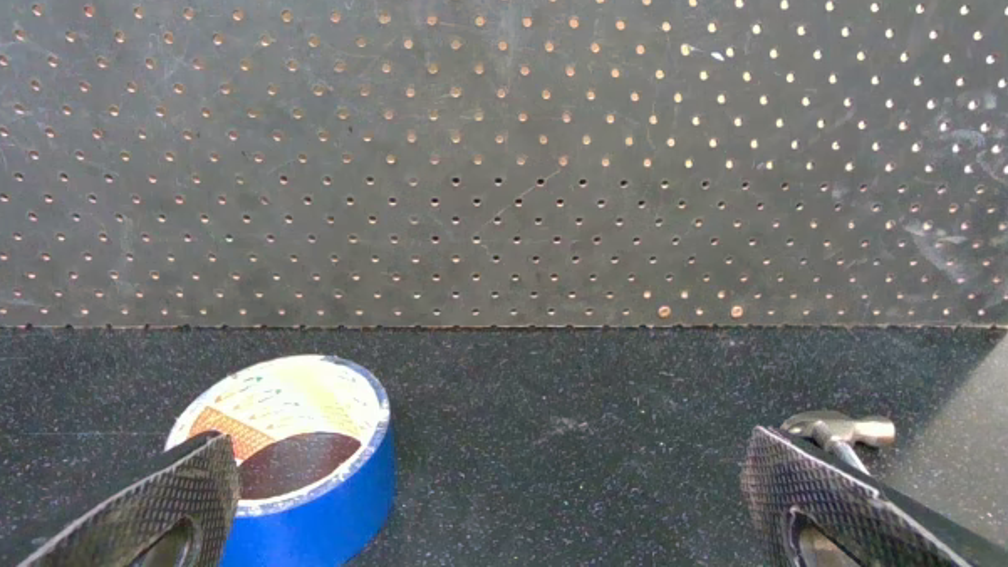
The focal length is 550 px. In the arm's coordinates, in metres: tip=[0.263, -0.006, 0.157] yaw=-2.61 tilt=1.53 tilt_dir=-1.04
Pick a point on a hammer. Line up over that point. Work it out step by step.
Hammer: at (827, 426)
Spot straight below the gripper: below the picture
Offset right in the picture ≈ 0.177 m
Offset up in the picture ≈ 0.138 m
Picture right, in the arm's axes = (cos(yaw), sin(yaw)) = (cos(-2.61), sin(-2.61)) = (-0.862, -0.507)
Picture up, in the arm's axes = (-sin(yaw), cos(yaw)) = (0.507, -0.862)
Move = offset right × picture right + offset up × picture up = 0.177 × (-0.862, -0.507) + 0.138 × (0.507, -0.862) = (-0.083, -0.209) m
New position = tip + move = (0.263, -0.006) + (-0.083, -0.209) = (0.180, -0.215) m
Distance to move = √((-0.083)² + (-0.209)²) = 0.225 m
Lined up before moving (within 0.02 m)? 0.225 ≥ 0.02, so no
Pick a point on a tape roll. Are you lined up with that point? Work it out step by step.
Tape roll: at (299, 408)
Spot straight below the gripper: below the picture
Offset right in the picture ≈ -0.098 m
Offset up in the picture ≈ 0.135 m
Picture right, in the arm's axes = (cos(yaw), sin(yaw)) = (cos(-2.61), sin(-2.61)) = (-0.862, -0.507)
Picture up, in the arm's axes = (-sin(yaw), cos(yaw)) = (0.507, -0.862)
Move = offset right × picture right + offset up × picture up = -0.098 × (-0.862, -0.507) + 0.135 × (0.507, -0.862) = (0.153, -0.067) m
New position = tip + move = (0.263, -0.006) + (0.153, -0.067) = (0.416, -0.073) m
Distance to move = √(0.153² + (-0.067)²) = 0.167 m
Lined up (within 0.02 m)? 0.167 ≥ 0.02, so no
